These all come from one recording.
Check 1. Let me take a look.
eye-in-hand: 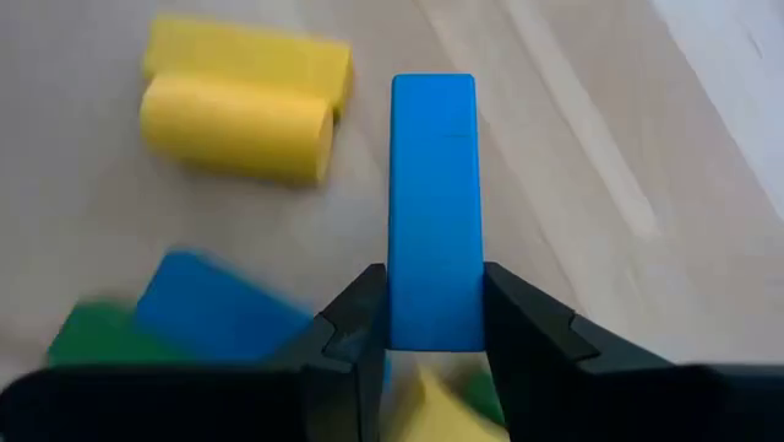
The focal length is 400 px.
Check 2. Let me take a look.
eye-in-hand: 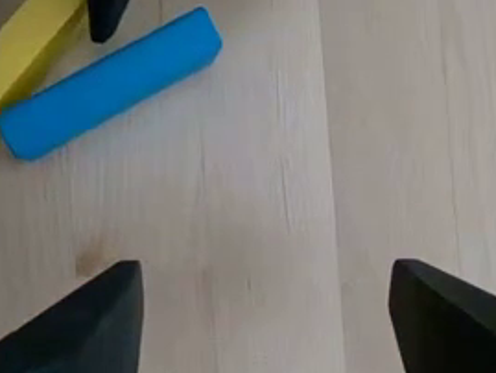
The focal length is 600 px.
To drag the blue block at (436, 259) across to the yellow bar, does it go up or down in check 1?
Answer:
up
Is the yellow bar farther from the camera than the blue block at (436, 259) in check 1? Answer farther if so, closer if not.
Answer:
farther
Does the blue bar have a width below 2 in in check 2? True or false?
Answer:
true
